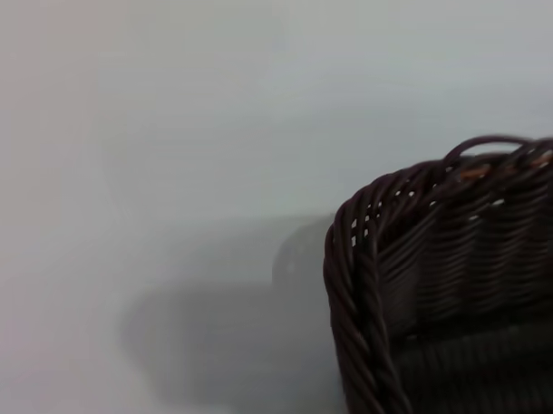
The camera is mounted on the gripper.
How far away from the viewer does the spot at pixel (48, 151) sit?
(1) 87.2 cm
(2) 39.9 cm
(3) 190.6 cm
2
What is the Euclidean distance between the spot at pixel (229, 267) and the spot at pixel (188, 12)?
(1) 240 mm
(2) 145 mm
1
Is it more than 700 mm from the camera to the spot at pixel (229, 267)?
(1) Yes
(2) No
2
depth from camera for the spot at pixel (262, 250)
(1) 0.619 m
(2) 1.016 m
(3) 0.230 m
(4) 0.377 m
4
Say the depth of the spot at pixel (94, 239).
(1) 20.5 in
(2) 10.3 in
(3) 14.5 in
3
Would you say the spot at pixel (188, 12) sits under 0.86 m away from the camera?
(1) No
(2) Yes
2
